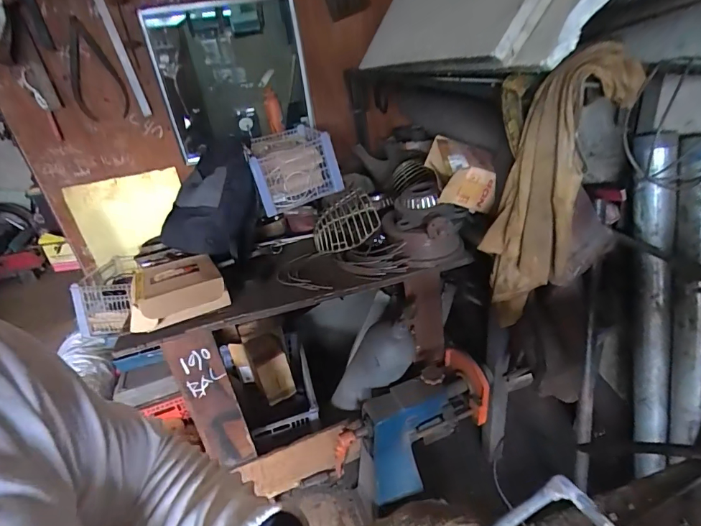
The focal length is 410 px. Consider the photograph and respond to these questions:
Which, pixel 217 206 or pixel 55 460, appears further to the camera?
pixel 217 206

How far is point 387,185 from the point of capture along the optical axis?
1.488m

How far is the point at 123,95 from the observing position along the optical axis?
5.026 ft

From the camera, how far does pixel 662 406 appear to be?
3.373 feet

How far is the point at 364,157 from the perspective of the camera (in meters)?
1.674

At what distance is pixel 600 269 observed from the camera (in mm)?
1062

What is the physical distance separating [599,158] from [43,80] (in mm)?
1862

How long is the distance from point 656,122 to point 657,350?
553 millimetres

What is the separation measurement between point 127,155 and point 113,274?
19.39 inches

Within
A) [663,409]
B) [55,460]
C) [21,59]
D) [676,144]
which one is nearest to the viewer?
[55,460]

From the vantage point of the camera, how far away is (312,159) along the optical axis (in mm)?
1381

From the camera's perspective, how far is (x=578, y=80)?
2.252ft

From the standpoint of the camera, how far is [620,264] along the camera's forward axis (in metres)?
1.035

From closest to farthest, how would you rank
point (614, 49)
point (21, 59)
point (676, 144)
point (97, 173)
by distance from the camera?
1. point (614, 49)
2. point (676, 144)
3. point (21, 59)
4. point (97, 173)

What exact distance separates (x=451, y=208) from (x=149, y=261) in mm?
965

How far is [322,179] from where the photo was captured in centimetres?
143.1

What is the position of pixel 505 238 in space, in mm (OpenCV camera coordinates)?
(332, -53, 882)

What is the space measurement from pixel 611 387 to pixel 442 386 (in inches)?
24.13

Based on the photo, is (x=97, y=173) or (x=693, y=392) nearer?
(x=693, y=392)

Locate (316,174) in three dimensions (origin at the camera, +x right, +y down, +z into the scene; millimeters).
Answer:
(-116, -303, 1410)

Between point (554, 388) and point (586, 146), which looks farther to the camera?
point (586, 146)

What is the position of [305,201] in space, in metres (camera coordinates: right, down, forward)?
(-0.155, -0.212, 1.426)

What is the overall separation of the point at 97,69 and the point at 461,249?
4.584 ft
